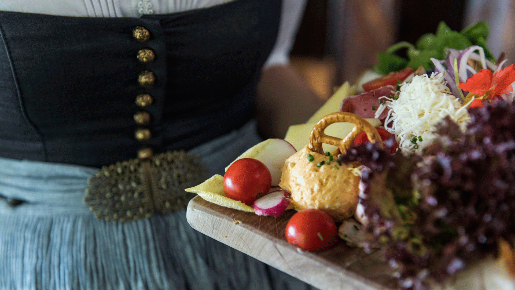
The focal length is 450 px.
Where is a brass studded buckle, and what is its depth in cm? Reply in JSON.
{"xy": [143, 186], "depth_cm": 44.0}
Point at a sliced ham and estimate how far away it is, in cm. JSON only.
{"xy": [367, 102], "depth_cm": 34.2}
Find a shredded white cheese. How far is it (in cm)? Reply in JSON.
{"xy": [422, 112], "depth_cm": 29.8}
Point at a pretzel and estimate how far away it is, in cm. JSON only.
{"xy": [348, 138], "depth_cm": 28.9}
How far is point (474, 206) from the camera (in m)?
0.23
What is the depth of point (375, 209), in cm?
24.7
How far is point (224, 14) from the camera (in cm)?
42.8
